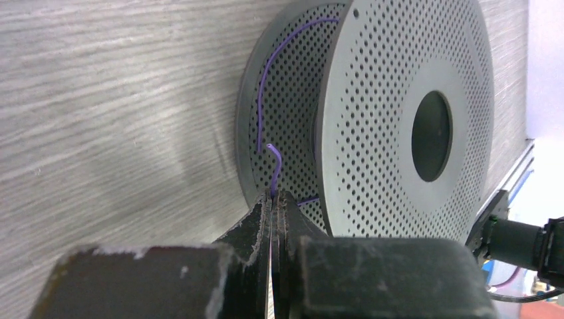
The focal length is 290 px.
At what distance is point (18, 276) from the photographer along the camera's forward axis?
10.7 centimetres

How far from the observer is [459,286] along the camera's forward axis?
0.031m

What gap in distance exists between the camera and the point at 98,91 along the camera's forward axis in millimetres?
118

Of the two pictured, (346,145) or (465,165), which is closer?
(346,145)

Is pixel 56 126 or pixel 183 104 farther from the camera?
pixel 183 104

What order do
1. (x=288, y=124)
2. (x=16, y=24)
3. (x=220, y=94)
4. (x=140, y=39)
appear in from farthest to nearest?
(x=288, y=124), (x=220, y=94), (x=140, y=39), (x=16, y=24)

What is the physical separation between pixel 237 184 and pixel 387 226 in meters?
0.083

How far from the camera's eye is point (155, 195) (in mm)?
136

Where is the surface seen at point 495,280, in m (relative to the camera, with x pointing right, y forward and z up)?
(0.377, 0.502, -0.213)

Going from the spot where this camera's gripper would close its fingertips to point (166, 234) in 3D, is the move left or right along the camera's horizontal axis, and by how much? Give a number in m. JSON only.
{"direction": "left", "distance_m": 0.054}

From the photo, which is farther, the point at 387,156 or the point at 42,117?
the point at 387,156

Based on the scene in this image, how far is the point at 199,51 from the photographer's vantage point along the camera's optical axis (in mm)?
143

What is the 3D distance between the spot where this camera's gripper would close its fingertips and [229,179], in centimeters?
2.9

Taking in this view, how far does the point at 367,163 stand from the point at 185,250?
10.6cm

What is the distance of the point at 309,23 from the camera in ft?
0.600

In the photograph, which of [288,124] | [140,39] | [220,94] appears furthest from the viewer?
[288,124]

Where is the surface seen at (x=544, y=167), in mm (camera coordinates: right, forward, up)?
(561, 607, -15)

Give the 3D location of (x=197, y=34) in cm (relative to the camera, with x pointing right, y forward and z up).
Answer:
(-4.2, 14.1, 6.2)

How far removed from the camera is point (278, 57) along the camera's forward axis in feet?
0.557

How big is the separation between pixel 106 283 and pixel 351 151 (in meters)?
0.101

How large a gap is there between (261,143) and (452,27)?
0.131 metres

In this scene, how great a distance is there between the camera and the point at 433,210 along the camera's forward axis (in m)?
0.173

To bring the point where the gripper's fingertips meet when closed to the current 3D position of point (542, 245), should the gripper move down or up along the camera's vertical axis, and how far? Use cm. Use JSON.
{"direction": "down", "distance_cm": 9.4}

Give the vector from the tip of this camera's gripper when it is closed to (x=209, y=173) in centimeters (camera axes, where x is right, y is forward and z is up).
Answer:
(-3.5, 0.3, 1.1)

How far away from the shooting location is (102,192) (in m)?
0.122

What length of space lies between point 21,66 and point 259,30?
4.29 inches

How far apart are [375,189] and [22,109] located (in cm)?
14.5
